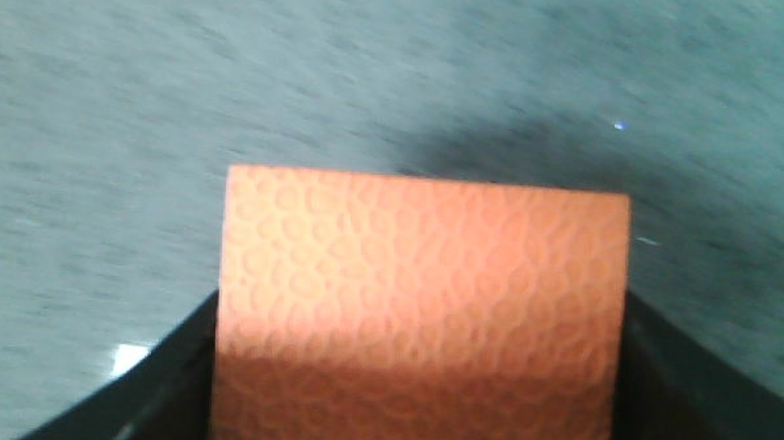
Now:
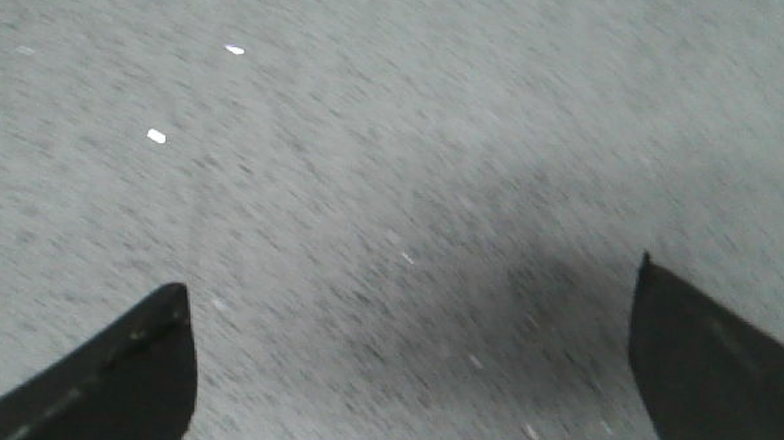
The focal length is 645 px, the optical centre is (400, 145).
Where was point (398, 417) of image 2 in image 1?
out of view
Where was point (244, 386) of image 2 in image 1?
out of view
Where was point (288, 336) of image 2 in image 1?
out of view
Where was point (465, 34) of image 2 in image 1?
out of view
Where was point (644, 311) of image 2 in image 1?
on the gripper
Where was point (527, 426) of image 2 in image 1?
out of view
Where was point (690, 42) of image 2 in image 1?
out of view
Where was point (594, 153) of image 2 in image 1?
out of view
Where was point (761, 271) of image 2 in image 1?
out of view
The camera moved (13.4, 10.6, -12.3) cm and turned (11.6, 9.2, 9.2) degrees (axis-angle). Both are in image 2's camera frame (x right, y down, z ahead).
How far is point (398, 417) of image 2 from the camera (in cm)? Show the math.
In image 1: out of view, so can't triangulate
Depth: about 26.9 cm
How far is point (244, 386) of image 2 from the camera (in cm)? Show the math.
In image 1: out of view, so can't triangulate
Depth: about 27.2 cm
